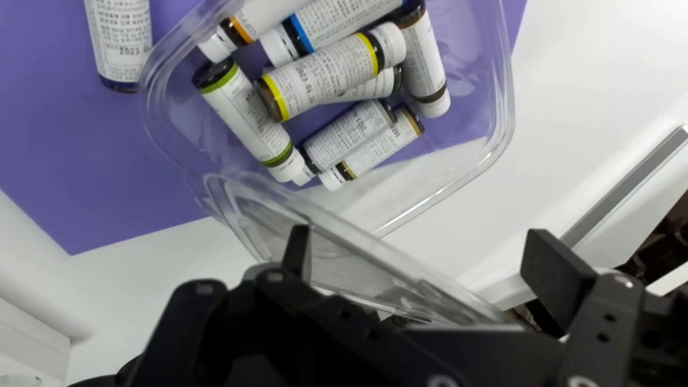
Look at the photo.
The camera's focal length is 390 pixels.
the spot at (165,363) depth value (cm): 8.2
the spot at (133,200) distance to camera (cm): 26.2
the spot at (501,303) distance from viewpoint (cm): 64.5
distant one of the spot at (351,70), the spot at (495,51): spot at (495,51)
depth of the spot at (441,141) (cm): 32.8
